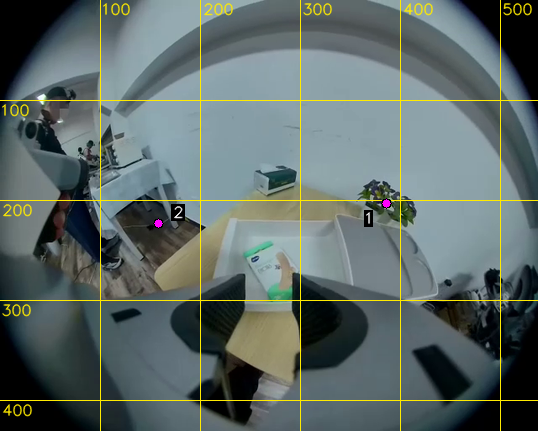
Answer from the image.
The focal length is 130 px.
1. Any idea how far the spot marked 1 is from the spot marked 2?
The segment joining the spot marked 1 and the spot marked 2 has a length of 1982 mm.
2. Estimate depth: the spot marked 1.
Measured from the camera, the spot marked 1 is 314 mm away.
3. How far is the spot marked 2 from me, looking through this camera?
The spot marked 2 appears at a camera distance of 1276 mm.
